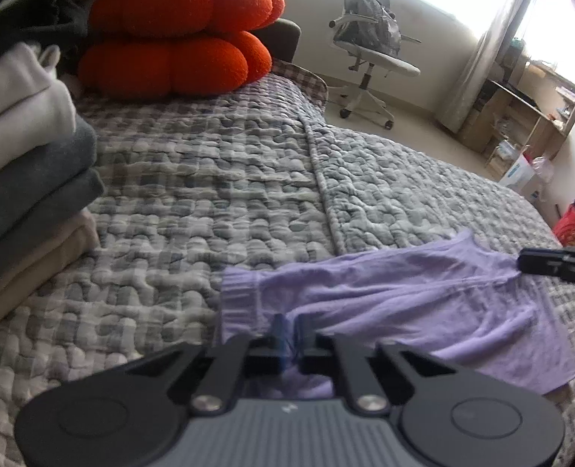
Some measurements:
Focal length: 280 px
Work out how far the grey quilted cover at x=216, y=176 is from the camera's viewpoint. (Unit: centimeters) Number only.
26.4
What is the distance between the camera and the office chair at x=371, y=60 in centimeters? Number only.
138.6
Can you tell how far the purple garment at x=423, y=290 is from the camera in centimeters? Number only.
19.1
Let me check the distance from the grey quilted cover at x=216, y=176 to the office chair at x=371, y=60. (Unit: centimeters) Number only.
158.7
Depth estimate for pixel x=469, y=213, please. (Unit: centimeters) Number only.
32.2
